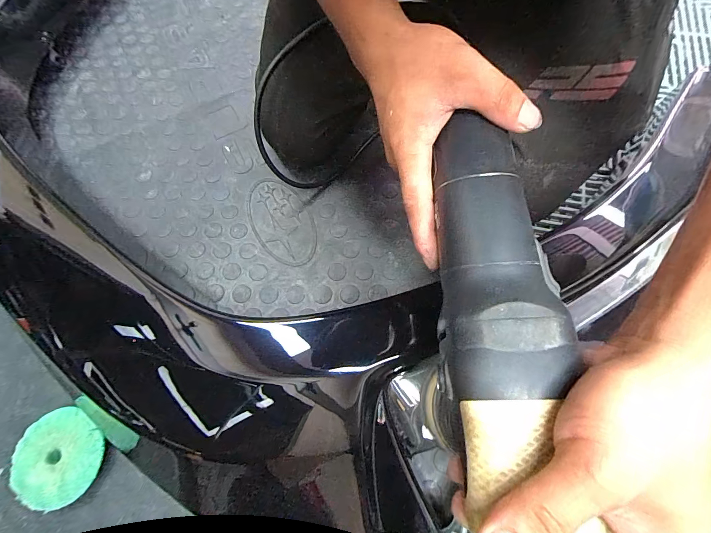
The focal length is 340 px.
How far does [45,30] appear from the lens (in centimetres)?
58.4

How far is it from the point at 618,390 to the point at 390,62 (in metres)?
0.224

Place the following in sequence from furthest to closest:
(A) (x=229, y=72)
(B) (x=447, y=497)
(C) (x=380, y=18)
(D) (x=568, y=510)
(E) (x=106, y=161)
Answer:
(A) (x=229, y=72) → (E) (x=106, y=161) → (B) (x=447, y=497) → (C) (x=380, y=18) → (D) (x=568, y=510)

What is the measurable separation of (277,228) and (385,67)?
0.939 feet

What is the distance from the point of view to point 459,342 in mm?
176

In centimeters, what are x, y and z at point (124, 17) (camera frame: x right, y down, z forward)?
(-44.2, -47.6, 65.3)

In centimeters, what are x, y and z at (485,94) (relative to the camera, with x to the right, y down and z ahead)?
(8.0, -10.6, 21.0)

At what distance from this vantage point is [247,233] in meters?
0.470

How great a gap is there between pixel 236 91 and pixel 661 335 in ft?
2.064

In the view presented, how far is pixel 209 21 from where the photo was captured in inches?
24.82

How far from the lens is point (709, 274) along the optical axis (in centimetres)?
15.4

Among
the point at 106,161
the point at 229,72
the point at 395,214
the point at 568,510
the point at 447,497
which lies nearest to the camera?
the point at 568,510

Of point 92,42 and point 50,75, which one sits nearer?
point 50,75

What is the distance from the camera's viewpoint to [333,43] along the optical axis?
14.41 inches

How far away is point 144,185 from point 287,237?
23.3 cm

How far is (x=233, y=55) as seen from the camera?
59.5 cm

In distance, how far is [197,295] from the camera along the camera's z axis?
1.415ft

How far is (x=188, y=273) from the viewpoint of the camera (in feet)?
1.455

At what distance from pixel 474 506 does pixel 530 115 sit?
22.7cm

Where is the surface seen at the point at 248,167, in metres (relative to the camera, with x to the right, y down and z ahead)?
(-0.162, -0.150, 0.513)

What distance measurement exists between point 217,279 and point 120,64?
461mm

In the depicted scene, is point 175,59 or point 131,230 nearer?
point 131,230

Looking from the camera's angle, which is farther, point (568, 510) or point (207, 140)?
point (207, 140)
